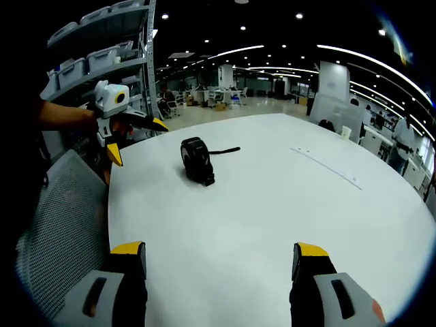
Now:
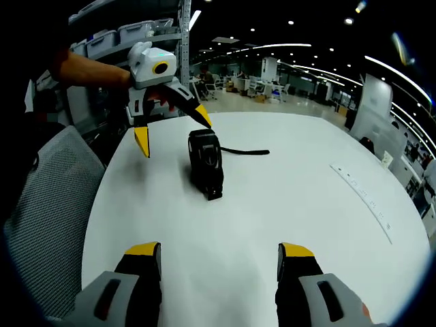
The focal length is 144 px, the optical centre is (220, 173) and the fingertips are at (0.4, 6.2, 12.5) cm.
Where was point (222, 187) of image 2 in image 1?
[213, 175]
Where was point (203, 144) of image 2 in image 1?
[195, 146]
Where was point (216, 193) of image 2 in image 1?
[210, 180]
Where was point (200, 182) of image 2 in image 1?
[196, 176]
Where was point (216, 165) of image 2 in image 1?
[206, 161]
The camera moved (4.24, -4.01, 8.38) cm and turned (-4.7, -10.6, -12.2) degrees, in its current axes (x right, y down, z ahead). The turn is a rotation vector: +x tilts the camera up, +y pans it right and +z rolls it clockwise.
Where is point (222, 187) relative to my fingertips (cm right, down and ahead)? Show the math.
Same point in image 1: (213, 175)
Lens distortion: small
Without the rotation = (213, 175) rotated by (4.7, 10.6, 12.2) degrees = (241, 165)
Disparity in y = 165 − 187 = -22 px
Pixels from centre = 165 − 173 = -8 px
Depth = (focal length × move down − pixels from centre × move ahead) ÷ disparity = (144 × (-4.01) − (-8) × 8.38) ÷ (-22) = (-577.44 − (-67.04)) ÷ (-22) = -510.4 ÷ (-22) = 23.2 cm
Right of the camera = (x − centre x) × depth ÷ focal length = (222 − 220) × 23.2 ÷ 144 = 0.3 cm
Down from the camera = (y − centre y) × depth ÷ focal length = (187 − 173) × 23.2 ÷ 144 = 2.3 cm
From the fingertips = (right, down, depth) − fingertips = (0.3, 2.3, 23.2) − (0.4, 6.2, 12.5) = (-0.1, -3.9, 10.7) cm
If I closed now, would that point be between the fingertips? no
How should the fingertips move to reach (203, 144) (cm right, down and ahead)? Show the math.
Same point in image 1: (195, 146)
Lens distortion: small
Without the rotation = (195, 146) rotated by (4.7, 10.6, 12.2) degrees = (229, 132)
Disparity in x = 229 − 203 = 26 px
Pixels from centre = 229 − 220 = 9 px
Depth = (focal length × move right − pixels from centre × move ahead) ÷ disparity = (144 × 4.24 − 9 × 8.38) ÷ 26 = (610.56 − 75.42) ÷ 26 = 535.14 ÷ 26 = 20.6 cm
Right of the camera ≈ -2.5 cm
Down from the camera ≈ -4.3 cm
From the fingertips = (right, down, depth) − fingertips = (-2.5, -4.3, 20.6) − (0.4, 6.2, 12.5) = (-2.9, -10.5, 8.1) cm
If I closed now, would that point be between the fingertips? no
